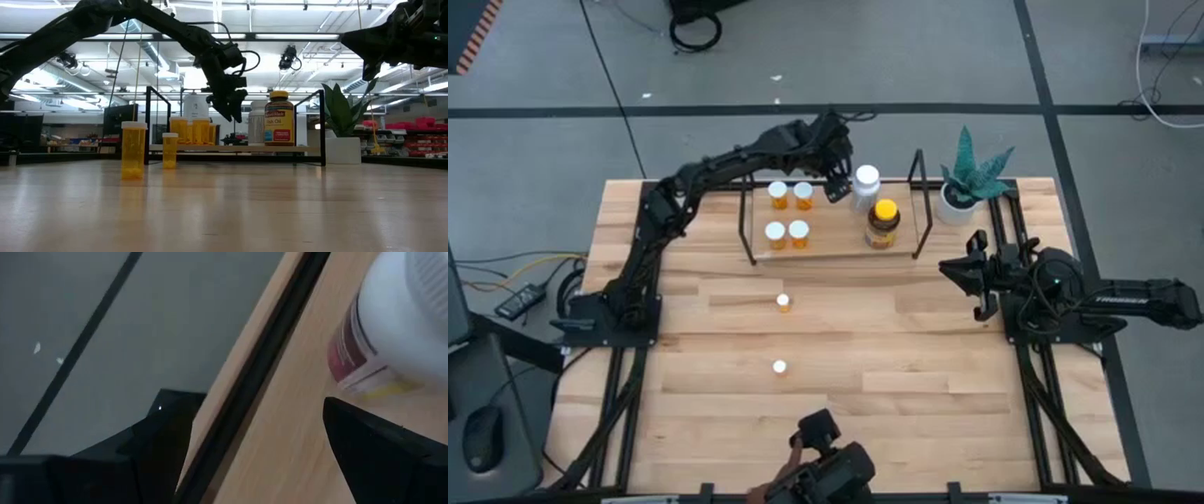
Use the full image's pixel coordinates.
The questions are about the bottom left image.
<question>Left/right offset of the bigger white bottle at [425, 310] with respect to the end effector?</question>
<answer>0.050 metres right</answer>
